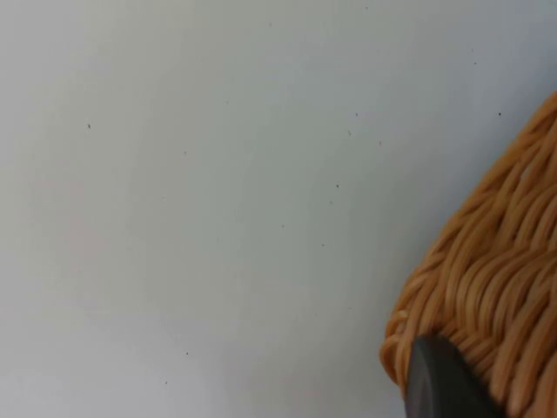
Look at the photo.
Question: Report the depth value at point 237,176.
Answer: 0.218 m

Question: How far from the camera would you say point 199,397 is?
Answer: 0.217 m

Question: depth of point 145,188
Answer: 0.198 m

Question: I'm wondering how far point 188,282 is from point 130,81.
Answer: 0.078 m

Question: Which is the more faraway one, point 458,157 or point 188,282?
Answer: point 458,157

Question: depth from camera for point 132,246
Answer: 0.198 m

